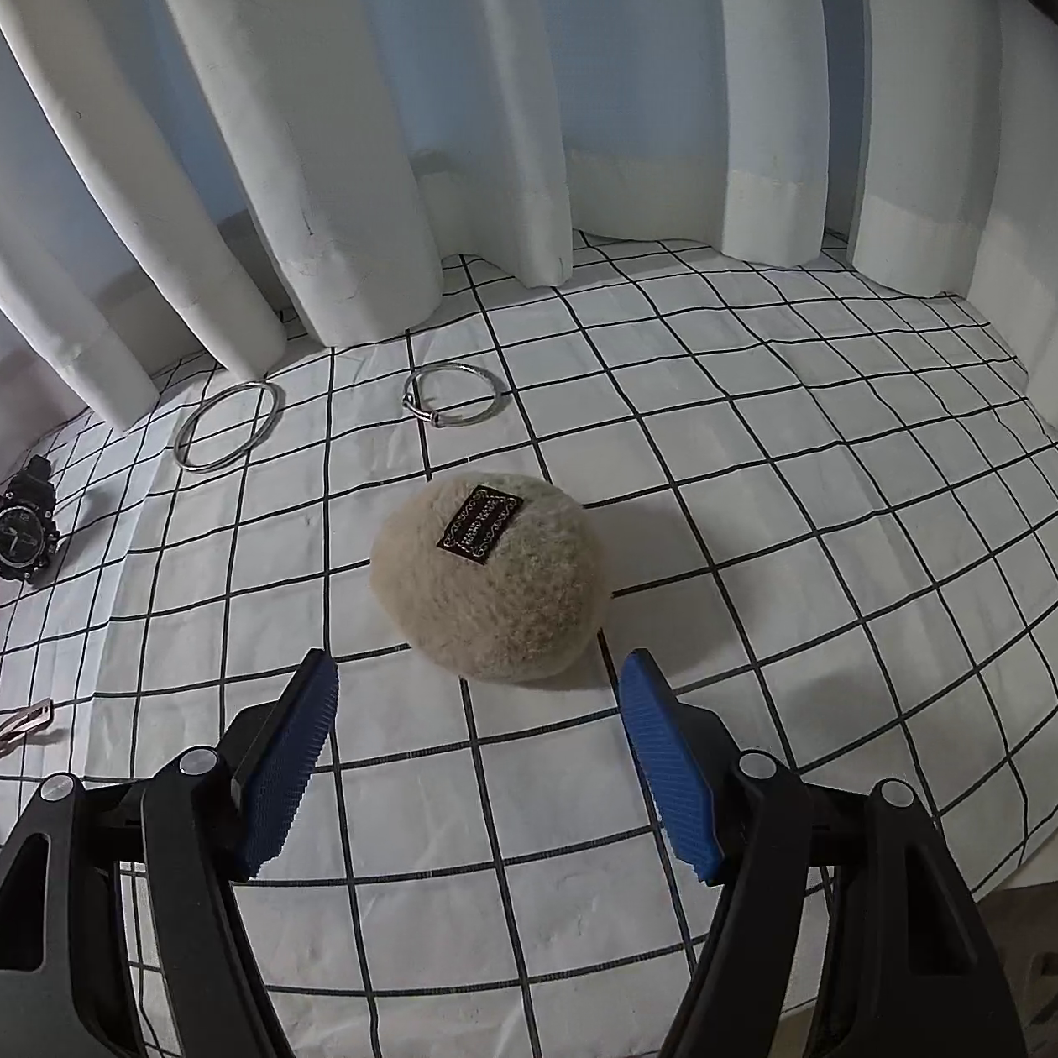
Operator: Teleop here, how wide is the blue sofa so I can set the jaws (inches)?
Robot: No blue sofa in view, so I can't say.
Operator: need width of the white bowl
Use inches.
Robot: The camera can't see the white bowl from here.
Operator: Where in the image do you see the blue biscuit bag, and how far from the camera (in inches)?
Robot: I can't find the blue biscuit bag in this picture.
Operator: Locate a beige fluffy pouch and estimate the distance from the camera (inches).
Robot: (489, 580), 5.5 in
